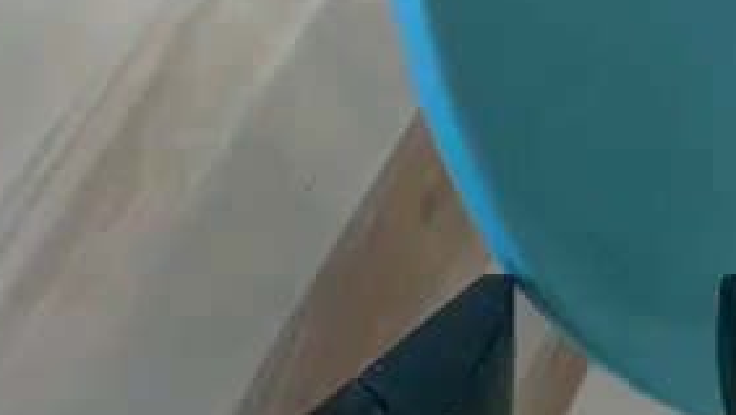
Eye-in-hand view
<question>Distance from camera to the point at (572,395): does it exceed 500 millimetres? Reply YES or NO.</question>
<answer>NO</answer>
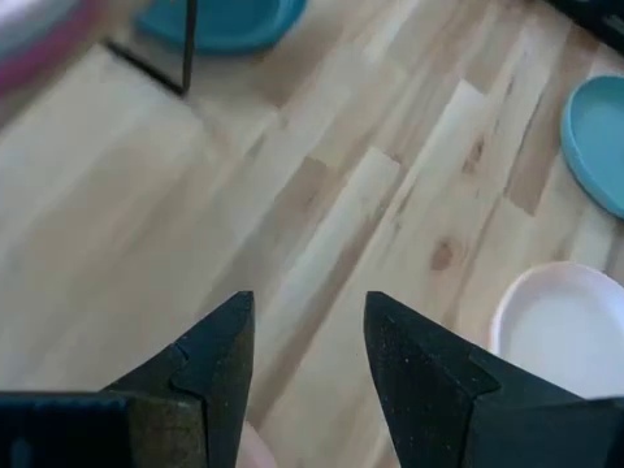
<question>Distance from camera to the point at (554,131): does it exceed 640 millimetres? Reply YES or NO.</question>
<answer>NO</answer>
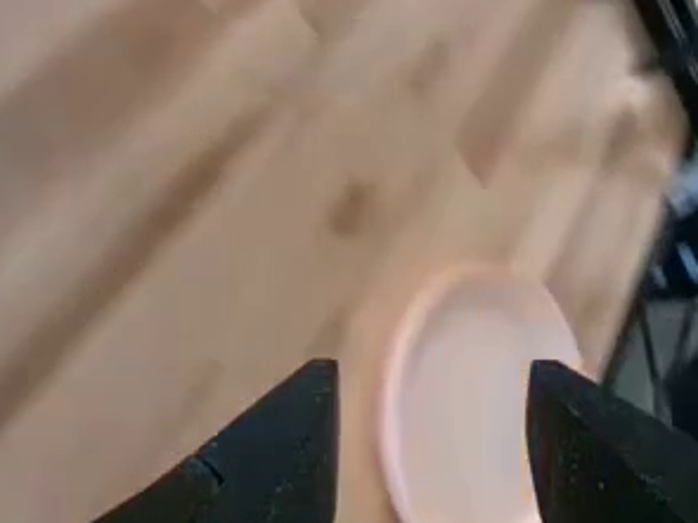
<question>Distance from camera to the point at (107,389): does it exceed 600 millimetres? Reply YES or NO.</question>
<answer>NO</answer>
